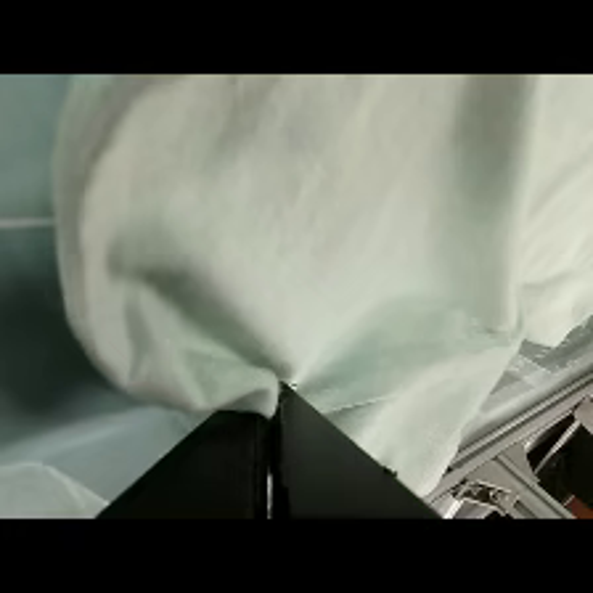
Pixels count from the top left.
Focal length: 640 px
1. Can you tell how far the spot at column 549, row 401 is from the camera in inches? Answer in JSON.
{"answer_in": 17.7}
2. Please tell me the depth of the spot at column 485, row 464 as seen from the camera. Give it in inches. Answer in JSON.
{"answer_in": 15.7}
3. Which is closer to the camera if you compare the spot at column 578, row 387 and the spot at column 509, row 459? Answer in JSON.
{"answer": "spot at column 509, row 459"}
4. Please report the distance between the lens and the spot at column 517, row 485. Give it in inches. Answer in JSON.
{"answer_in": 15.5}
